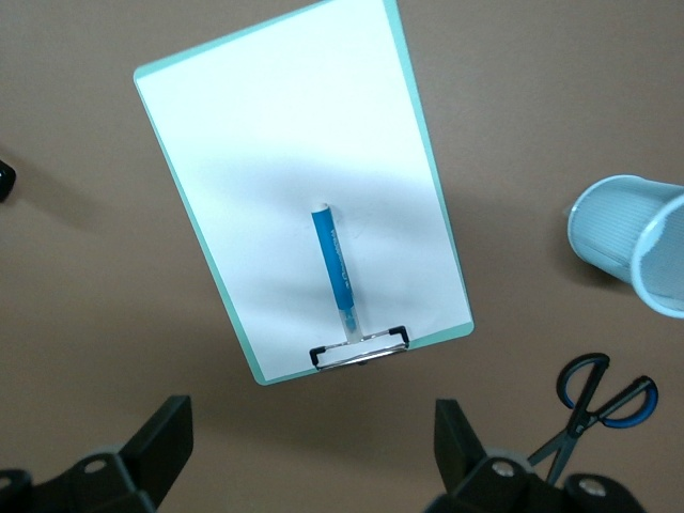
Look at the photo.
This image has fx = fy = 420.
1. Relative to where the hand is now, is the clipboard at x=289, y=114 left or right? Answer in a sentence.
Relative to the end effector, the clipboard falls on the left.
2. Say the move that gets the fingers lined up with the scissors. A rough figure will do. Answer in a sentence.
The sideways and vertical offset from the gripper's axis to the scissors is 25 cm right and 13 cm down.
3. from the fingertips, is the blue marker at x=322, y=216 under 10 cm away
Nope.
